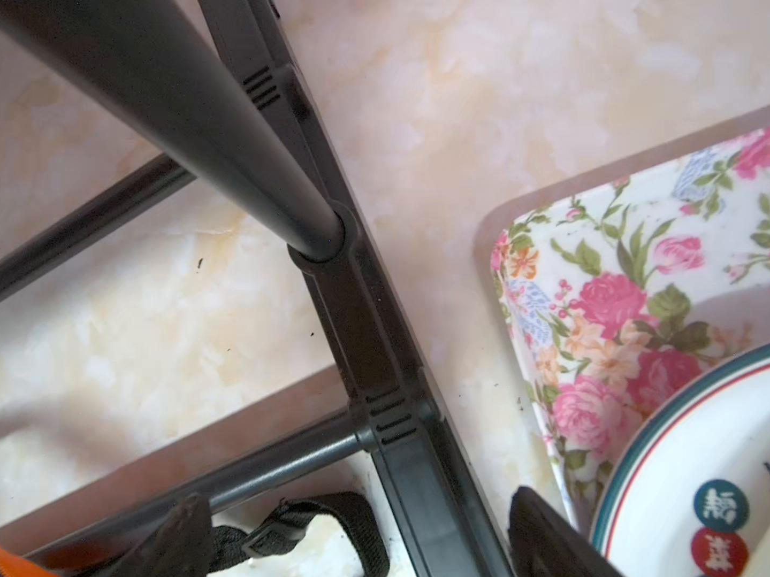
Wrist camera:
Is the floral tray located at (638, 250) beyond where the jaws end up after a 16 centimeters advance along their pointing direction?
no
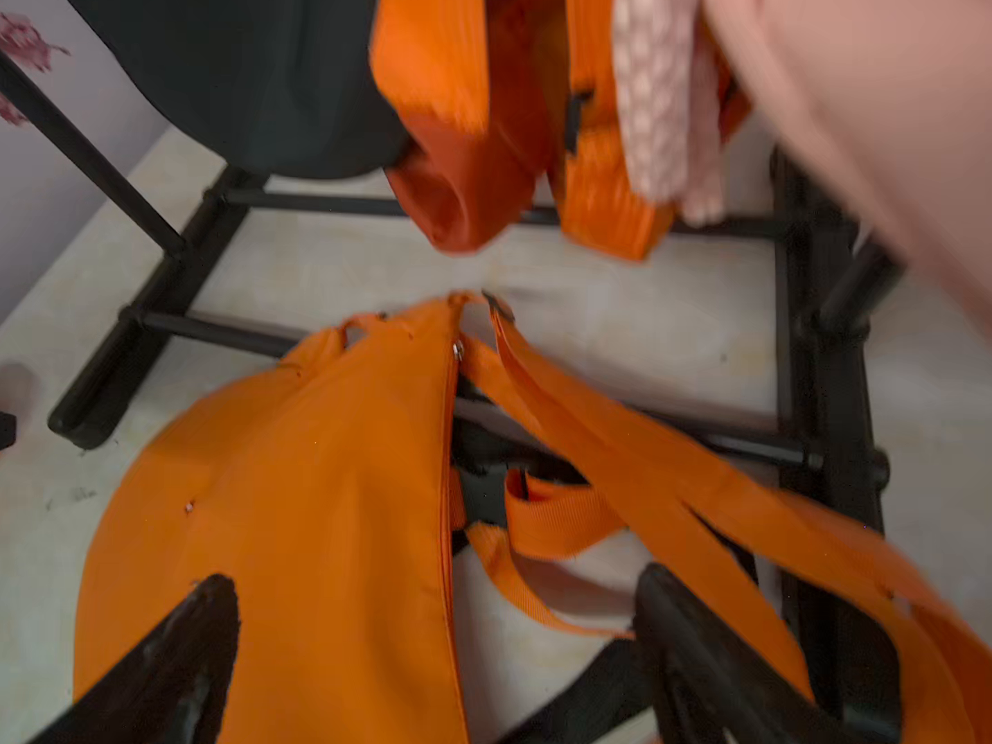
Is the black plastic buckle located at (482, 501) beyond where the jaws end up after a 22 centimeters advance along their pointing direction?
no
